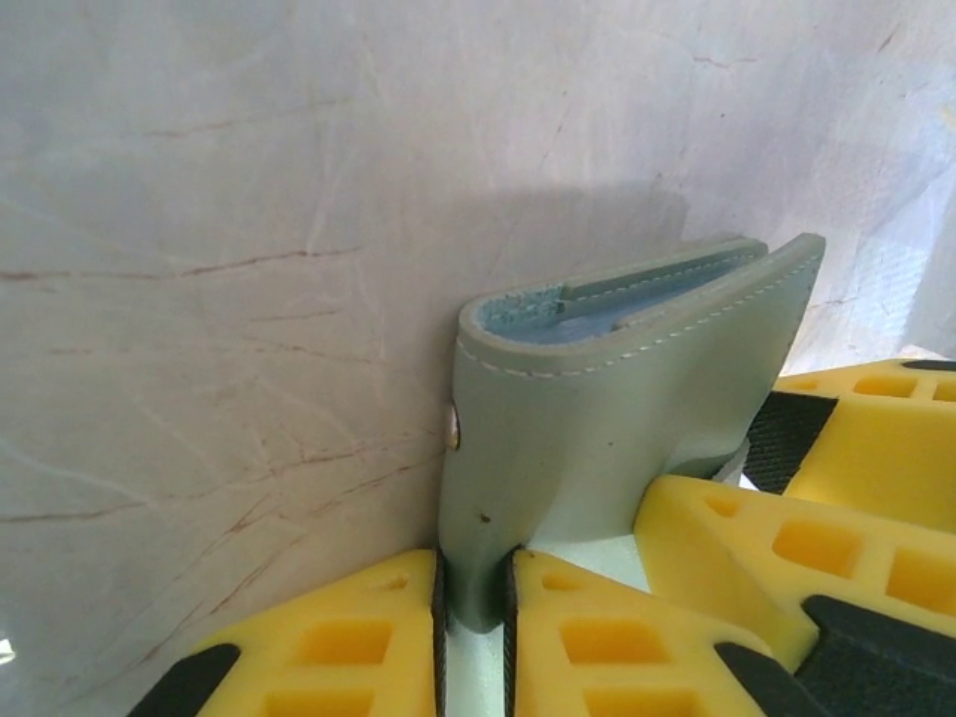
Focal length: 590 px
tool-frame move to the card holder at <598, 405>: Right by 0.6 inches, up by 1.4 inches, back by 0.2 inches
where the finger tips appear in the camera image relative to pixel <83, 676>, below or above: Above
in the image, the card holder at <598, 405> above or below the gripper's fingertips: Above
